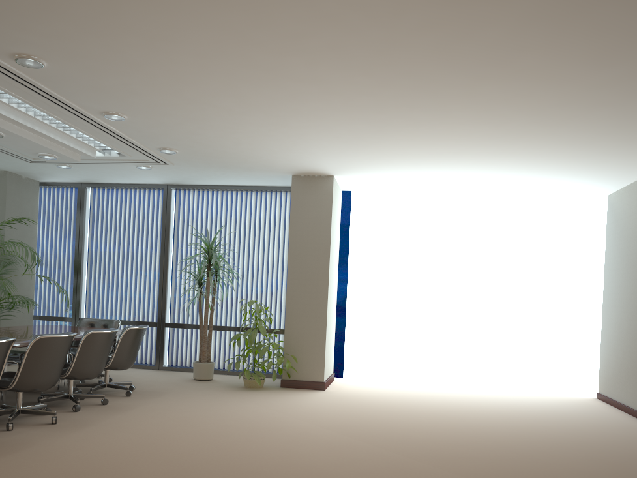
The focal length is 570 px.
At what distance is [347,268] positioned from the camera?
1388 inches

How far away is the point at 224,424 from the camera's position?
5.56 meters

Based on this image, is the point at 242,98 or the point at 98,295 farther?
the point at 98,295

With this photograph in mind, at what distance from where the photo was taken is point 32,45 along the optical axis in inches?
172

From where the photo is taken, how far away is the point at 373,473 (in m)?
4.18

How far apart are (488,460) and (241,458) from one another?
207 cm

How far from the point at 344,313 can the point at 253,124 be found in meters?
29.6

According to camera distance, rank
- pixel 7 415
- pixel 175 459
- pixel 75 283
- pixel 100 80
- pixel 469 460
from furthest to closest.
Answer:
pixel 75 283
pixel 7 415
pixel 100 80
pixel 469 460
pixel 175 459

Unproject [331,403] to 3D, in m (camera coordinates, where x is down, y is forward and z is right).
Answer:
(2.04, 6.98, 0.16)

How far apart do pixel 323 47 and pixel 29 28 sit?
78.9 inches

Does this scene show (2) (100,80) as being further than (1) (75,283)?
No

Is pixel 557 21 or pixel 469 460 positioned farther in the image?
pixel 469 460

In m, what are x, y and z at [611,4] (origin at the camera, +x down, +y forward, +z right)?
(-1.32, 3.43, 1.66)

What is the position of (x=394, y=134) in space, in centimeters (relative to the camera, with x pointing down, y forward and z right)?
(-108, 613, 79)

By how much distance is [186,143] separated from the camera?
6.92 meters

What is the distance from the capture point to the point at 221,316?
9319 mm

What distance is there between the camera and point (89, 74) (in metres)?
4.88

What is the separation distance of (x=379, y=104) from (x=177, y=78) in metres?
1.75

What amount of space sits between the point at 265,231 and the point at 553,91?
5.46 metres

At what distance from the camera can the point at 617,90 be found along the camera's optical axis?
15.4ft

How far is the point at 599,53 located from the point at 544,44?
1.39ft

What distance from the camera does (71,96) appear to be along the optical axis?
17.8ft

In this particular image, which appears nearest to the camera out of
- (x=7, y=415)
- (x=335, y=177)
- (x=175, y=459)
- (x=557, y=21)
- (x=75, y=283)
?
(x=557, y=21)
